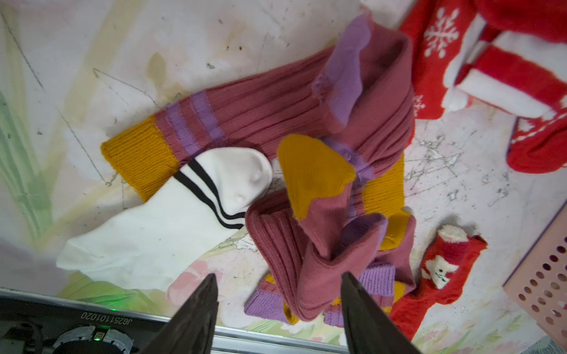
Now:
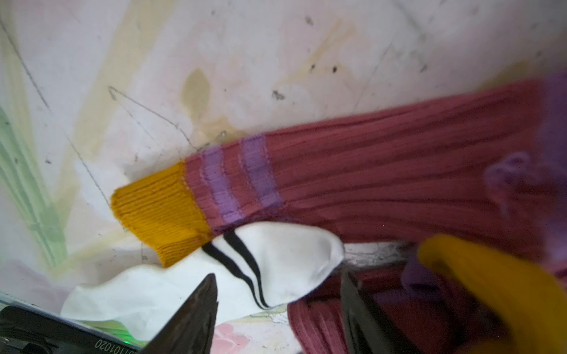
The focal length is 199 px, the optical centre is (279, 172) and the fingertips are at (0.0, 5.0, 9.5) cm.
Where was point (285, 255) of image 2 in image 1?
[231, 170]
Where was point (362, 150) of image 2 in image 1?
[262, 91]
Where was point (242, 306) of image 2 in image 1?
[209, 233]
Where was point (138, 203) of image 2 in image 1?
[124, 146]
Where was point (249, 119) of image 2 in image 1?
[194, 83]
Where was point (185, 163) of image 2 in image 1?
[154, 115]
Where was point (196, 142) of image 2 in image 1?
[160, 103]
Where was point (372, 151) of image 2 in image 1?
[268, 91]
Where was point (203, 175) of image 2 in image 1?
[169, 120]
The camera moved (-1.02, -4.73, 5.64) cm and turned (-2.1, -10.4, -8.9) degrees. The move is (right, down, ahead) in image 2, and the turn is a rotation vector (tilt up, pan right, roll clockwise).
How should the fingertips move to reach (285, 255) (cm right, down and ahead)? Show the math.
Match in image 1: (231, 170)
Lens distortion: small
Corrected for the turn = (231, 170) rotated by (2.1, 10.4, 8.9) degrees = (269, 158)
Shift in y = 158 − 255 = -97 px
Pixels from centre = 158 − 172 = -14 px
Depth = (focal length × move down − pixels from centre × move ahead) / shift = (199 × (-4.73) − (-14) × 5.64) / (-97) = (-941.27 − (-78.96)) / (-97) = -862.31 / (-97) = 8.9 cm
Right of the camera ≈ 0.3 cm
Down from the camera ≈ 3.5 cm
From the fingertips = (right, down, depth) − fingertips = (0.3, 3.5, 8.9) − (0.0, 5.0, 9.5) = (0.3, -1.5, -0.6) cm
Is that point where the fingertips would close? maybe
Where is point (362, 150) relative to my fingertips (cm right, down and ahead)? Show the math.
Match in image 1: (262, 91)
Lens distortion: small, but non-square pixels can throw off triangulation
Depth by eye ≈ 7.6 cm
Right of the camera = (x − centre x) × depth / focal length = (362 − 279) × 7.6 / 199 = 3.2 cm
Down from the camera = (y − centre y) × depth / focal length = (150 − 172) × 7.6 / 199 = -0.8 cm
From the fingertips = (right, down, depth) − fingertips = (3.2, -0.8, 7.6) − (0.0, 5.0, 9.5) = (3.2, -5.8, -1.9) cm
Is that point where the fingertips would close? no
